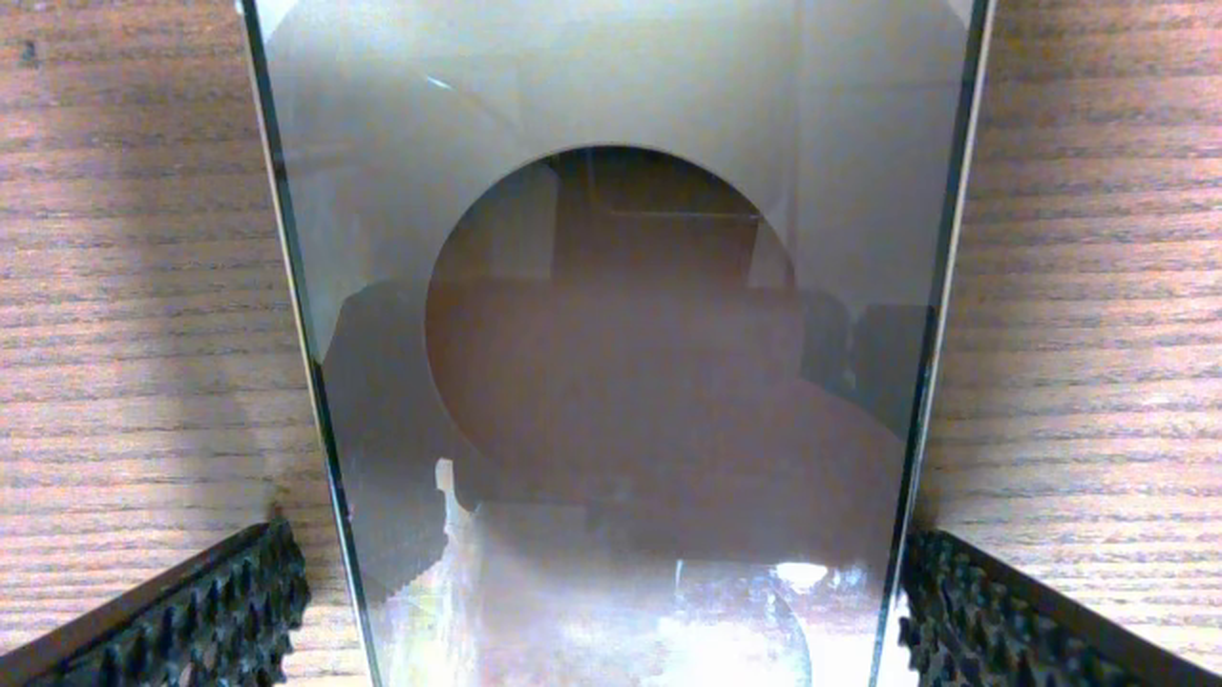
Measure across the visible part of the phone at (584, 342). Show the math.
Real size ≈ 8.3 cm
Edges: (302, 342), (938, 342)
Apparent size = 938 - 302 = 636 px
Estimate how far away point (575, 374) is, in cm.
8.1
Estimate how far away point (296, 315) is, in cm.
8.1
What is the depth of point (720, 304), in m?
0.08
